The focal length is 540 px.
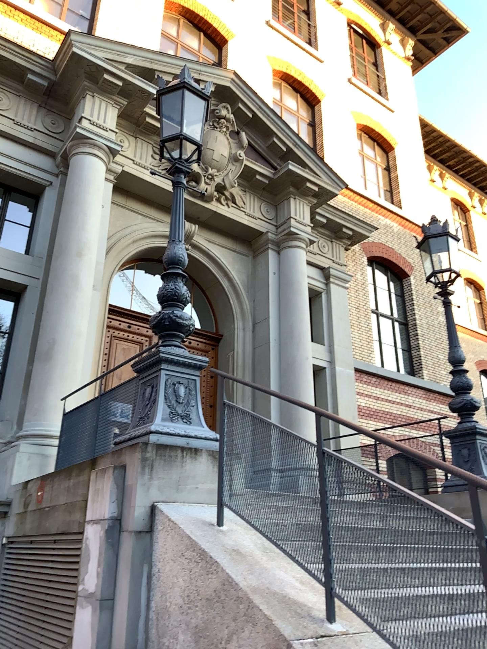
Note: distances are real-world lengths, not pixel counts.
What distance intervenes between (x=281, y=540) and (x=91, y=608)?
1.34m

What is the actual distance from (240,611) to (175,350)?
219 centimetres

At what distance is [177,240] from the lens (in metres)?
4.85

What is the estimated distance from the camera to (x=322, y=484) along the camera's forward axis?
272 centimetres

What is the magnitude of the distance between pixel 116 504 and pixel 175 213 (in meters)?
2.56

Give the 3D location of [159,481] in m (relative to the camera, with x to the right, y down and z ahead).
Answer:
(-0.55, 1.10, 3.61)

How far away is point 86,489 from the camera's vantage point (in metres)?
3.82

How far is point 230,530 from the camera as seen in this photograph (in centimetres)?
332

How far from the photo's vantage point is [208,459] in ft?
12.8

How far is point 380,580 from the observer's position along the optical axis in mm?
2242

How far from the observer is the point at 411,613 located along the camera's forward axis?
2.07m

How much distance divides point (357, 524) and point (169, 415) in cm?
194

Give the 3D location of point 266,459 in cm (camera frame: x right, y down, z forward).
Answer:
(14, 84, 320)

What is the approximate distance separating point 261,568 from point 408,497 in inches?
42.4

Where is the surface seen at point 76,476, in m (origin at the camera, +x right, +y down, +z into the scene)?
(-1.27, 1.22, 4.12)

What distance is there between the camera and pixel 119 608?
3293mm

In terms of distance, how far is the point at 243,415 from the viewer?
3.50 m
